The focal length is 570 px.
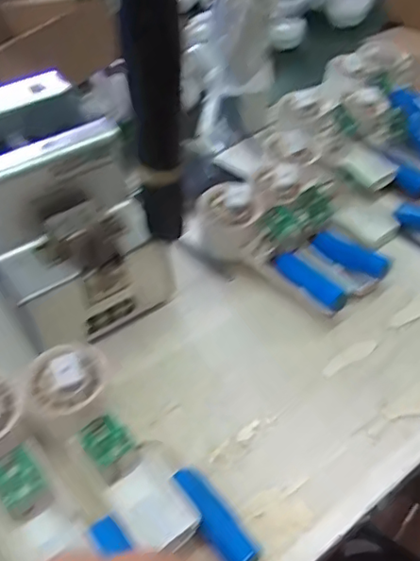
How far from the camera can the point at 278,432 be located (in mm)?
417

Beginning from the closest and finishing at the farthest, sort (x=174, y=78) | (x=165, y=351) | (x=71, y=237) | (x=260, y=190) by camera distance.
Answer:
(x=174, y=78) < (x=71, y=237) < (x=165, y=351) < (x=260, y=190)

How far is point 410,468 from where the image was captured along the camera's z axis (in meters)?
0.395

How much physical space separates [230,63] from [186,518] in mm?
482

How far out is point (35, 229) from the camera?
1.424 ft

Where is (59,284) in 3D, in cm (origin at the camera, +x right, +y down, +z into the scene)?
(-11.1, 0.3, 42.0)

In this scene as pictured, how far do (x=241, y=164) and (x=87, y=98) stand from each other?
0.208 meters

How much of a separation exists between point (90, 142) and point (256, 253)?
0.173 m

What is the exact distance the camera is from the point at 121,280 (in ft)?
1.480

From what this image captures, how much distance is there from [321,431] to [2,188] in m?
0.288

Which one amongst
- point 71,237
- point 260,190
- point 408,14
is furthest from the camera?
point 408,14

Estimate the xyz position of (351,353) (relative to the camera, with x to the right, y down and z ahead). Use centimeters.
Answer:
(11.3, 5.9, 44.8)

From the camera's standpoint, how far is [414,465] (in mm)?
397

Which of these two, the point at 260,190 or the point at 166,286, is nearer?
the point at 166,286

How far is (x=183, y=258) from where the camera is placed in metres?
0.544

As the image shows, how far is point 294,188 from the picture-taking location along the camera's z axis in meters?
0.526

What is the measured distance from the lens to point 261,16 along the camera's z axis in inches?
23.65

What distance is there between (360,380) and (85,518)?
0.219m

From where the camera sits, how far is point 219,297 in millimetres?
510

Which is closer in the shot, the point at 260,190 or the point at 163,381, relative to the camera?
the point at 163,381

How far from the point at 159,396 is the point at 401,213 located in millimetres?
298

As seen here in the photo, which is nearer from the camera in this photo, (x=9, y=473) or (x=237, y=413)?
(x=9, y=473)

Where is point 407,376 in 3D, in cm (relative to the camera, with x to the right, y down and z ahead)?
(15.2, 7.4, 43.2)
